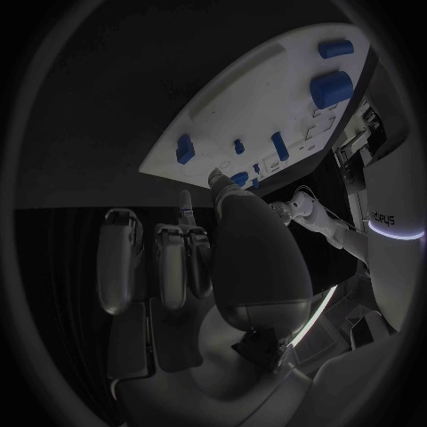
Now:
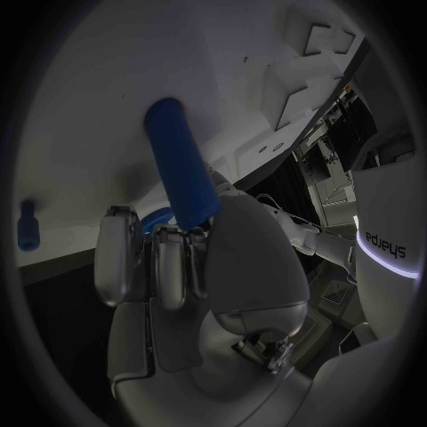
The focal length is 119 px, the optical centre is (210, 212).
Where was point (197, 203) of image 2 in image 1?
[285, 154]
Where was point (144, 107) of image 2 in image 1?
[273, 132]
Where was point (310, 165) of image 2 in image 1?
[352, 173]
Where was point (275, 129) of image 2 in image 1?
[305, 139]
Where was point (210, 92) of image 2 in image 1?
[285, 131]
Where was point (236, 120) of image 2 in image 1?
[289, 135]
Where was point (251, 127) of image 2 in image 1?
[295, 137]
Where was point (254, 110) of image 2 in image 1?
[297, 131]
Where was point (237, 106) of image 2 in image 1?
[290, 130]
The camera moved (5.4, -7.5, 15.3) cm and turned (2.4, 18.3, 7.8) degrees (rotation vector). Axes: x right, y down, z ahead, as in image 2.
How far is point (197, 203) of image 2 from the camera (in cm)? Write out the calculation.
Match in image 1: (285, 154)
Lens distortion: too large to triangulate
Estimated depth ≈ 3.3 cm
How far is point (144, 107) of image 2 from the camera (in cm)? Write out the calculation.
Match in image 1: (273, 132)
Lens distortion: too large to triangulate
Estimated depth ≈ 3.1 cm
